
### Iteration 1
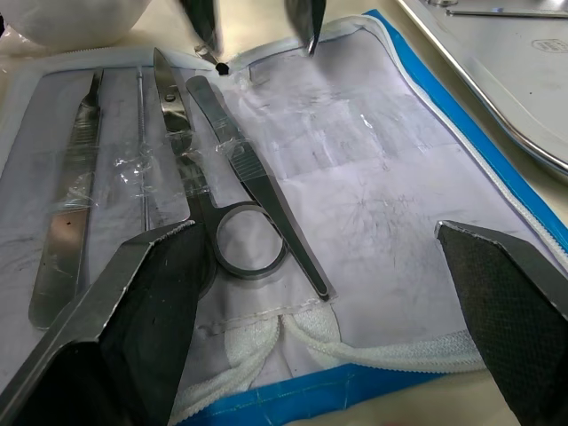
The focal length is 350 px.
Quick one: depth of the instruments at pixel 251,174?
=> 12.0 centimeters.
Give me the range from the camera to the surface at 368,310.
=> 9.0 centimeters.

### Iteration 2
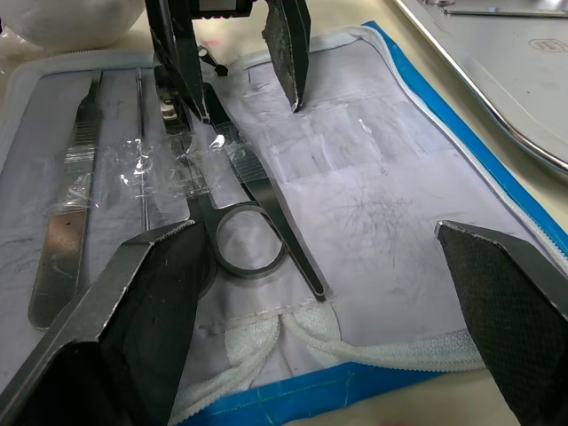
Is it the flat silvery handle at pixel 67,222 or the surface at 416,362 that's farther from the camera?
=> The flat silvery handle at pixel 67,222.
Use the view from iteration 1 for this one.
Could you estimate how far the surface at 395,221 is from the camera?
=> 10.7 centimeters.
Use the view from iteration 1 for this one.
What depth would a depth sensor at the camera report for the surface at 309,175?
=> 12.0 centimeters.
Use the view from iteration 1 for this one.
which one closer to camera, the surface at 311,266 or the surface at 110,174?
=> The surface at 311,266.
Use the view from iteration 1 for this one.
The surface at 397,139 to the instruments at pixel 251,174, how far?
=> 5.6 centimeters.
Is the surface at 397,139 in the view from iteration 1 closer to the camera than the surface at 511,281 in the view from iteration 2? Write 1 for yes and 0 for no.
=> 0
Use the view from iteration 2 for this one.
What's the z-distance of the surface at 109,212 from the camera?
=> 11.3 centimeters.
